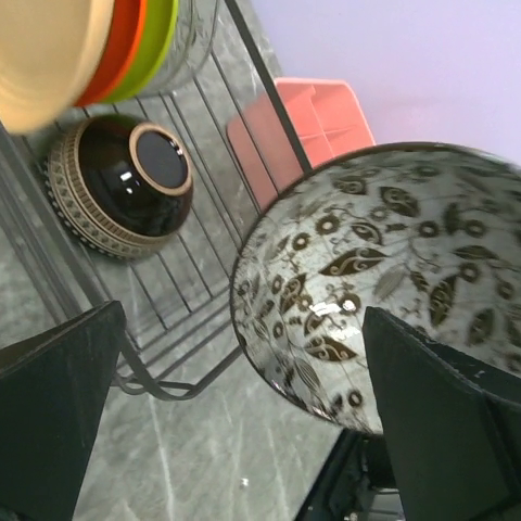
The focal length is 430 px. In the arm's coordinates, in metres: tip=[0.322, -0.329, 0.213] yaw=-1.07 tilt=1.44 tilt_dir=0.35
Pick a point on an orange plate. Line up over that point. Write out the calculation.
Orange plate: at (100, 86)
Going straight down, the gripper lands at: (19, 387)
Offset right in the picture ≈ -0.031 m (as if seen from straight overhead; perspective puts the point's pixel right of the landing spot)
Offset up in the picture ≈ 0.179 m
Picture right, in the arm's axes = (cos(yaw), sin(yaw)) = (cos(-1.07), sin(-1.07)) = (0.480, -0.877)
Picture up, in the arm's axes = (-sin(yaw), cos(yaw)) = (0.877, 0.480)
Move = offset right × picture right + offset up × picture up = -0.031 × (0.480, -0.877) + 0.179 × (0.877, 0.480) = (0.142, 0.113) m
Target = tip + move = (0.322, -0.329) + (0.142, 0.113) = (0.464, -0.216) m
Distance to move = √(0.142² + 0.113²) = 0.181 m
Already lined up (within 0.02 m)? 0.181 ≥ 0.02, so no
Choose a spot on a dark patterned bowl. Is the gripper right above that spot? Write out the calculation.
Dark patterned bowl: at (442, 236)
Going straight down, the gripper lands at: (19, 387)
Offset right in the picture ≈ 0.060 m
Offset up in the picture ≈ 0.038 m
Picture right, in the arm's axes = (cos(yaw), sin(yaw)) = (cos(-1.07), sin(-1.07)) = (0.480, -0.877)
Picture up, in the arm's axes = (-sin(yaw), cos(yaw)) = (0.877, 0.480)
Move = offset right × picture right + offset up × picture up = 0.060 × (0.480, -0.877) + 0.038 × (0.877, 0.480) = (0.062, -0.034) m
Target = tip + move = (0.322, -0.329) + (0.062, -0.034) = (0.384, -0.363) m
Distance to move = √(0.062² + (-0.034)²) = 0.071 m
Lined up (within 0.02 m)? 0.071 ≥ 0.02, so no
